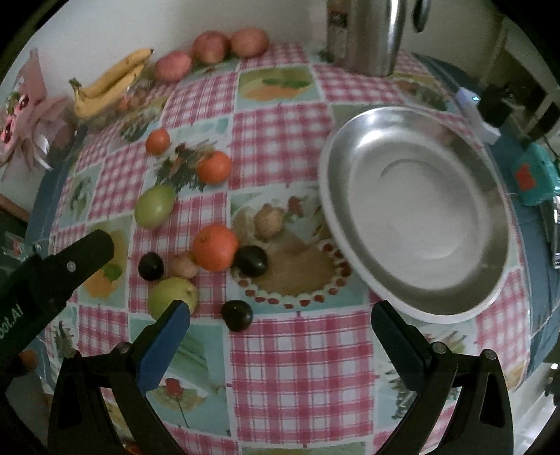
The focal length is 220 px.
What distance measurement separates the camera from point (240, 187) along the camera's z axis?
0.21 m

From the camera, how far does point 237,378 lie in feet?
0.51

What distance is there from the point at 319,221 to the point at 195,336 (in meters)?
0.16

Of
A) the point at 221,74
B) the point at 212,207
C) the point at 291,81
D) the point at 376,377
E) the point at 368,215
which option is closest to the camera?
the point at 376,377

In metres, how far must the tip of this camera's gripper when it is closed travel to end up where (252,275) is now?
0.05

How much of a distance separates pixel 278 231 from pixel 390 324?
0.13m

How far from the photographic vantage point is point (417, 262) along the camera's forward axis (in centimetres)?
16.9

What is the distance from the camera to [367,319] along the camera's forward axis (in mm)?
161

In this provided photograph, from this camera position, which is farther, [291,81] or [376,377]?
[291,81]

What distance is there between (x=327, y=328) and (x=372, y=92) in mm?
308

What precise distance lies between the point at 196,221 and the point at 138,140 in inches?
8.01

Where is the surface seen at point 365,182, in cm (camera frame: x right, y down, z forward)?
(8.5, -5.8, 19.5)

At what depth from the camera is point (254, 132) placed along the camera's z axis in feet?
0.75

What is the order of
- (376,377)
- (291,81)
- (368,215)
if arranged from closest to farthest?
(376,377) → (368,215) → (291,81)

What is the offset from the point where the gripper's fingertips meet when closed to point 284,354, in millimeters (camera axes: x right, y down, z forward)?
(3, 58, 32)

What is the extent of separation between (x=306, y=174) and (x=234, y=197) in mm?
74

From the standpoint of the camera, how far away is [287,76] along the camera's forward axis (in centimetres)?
25.6

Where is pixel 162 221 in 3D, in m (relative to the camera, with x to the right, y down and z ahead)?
(-0.119, -0.019, 0.196)

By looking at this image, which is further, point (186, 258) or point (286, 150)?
point (286, 150)

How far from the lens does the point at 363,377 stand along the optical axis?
0.14 m

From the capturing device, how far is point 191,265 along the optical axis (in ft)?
0.57

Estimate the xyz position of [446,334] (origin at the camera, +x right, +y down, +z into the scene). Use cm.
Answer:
(15.7, 8.8, 14.2)

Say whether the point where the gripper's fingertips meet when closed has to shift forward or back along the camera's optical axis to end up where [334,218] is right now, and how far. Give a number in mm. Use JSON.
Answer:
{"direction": "forward", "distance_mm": 26}

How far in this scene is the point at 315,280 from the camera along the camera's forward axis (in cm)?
17.7

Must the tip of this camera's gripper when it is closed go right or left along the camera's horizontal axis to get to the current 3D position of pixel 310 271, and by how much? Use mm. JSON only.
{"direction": "right", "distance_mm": 25}

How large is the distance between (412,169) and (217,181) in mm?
208

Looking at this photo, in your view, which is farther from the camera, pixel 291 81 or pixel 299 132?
pixel 291 81
